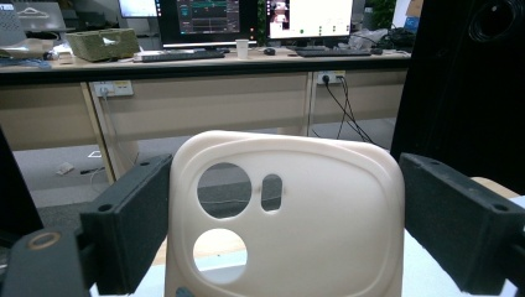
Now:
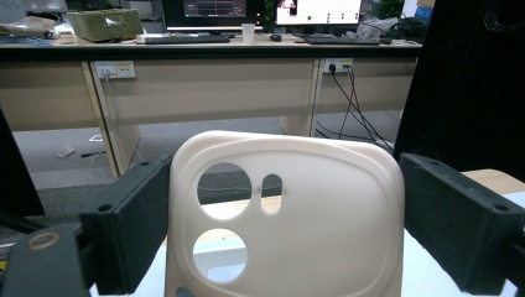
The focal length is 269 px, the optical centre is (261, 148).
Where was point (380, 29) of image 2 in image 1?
[371, 40]
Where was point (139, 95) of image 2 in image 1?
[137, 112]
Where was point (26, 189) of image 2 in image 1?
[26, 209]
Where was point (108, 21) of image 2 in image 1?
[105, 41]
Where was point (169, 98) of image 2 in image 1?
[166, 113]
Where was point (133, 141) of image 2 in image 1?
[131, 157]
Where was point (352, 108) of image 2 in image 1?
[346, 117]
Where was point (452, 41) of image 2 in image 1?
[440, 51]
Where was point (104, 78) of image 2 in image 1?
[102, 96]
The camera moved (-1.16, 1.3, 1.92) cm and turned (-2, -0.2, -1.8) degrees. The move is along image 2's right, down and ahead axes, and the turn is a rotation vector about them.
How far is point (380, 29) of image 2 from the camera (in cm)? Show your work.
Same point in image 1: (371, 40)
Lens distortion: small
Without the rotation = (371, 40) rotated by (2, 0.2, 1.8) degrees = (377, 32)
Parallax in x = 377 - 380 = -3 px, too small to triangulate
Estimated depth ≈ 174.3 cm
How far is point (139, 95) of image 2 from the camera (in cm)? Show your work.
Same point in image 1: (137, 112)
Lens distortion: small
Without the rotation = (137, 112) rotated by (2, 0.2, 1.8) degrees = (139, 99)
Parallax in y = 99 - 95 = 4 px, too small to triangulate
Estimated depth ≈ 146.7 cm
